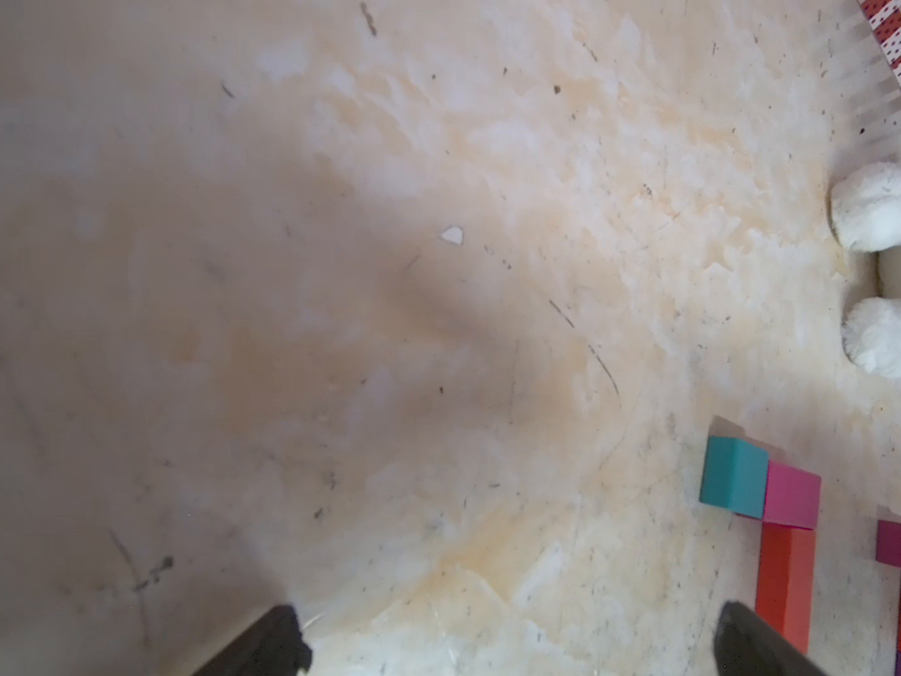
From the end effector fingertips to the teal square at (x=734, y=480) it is 5.6 in.
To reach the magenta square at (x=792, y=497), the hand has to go right.
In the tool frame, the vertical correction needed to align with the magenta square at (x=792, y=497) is 2.4 in down.
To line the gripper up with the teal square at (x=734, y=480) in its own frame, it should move 4.0 in to the right and 1.4 in down.
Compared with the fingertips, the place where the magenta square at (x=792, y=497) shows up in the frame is higher.
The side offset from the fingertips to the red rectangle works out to 5.6 in to the right.
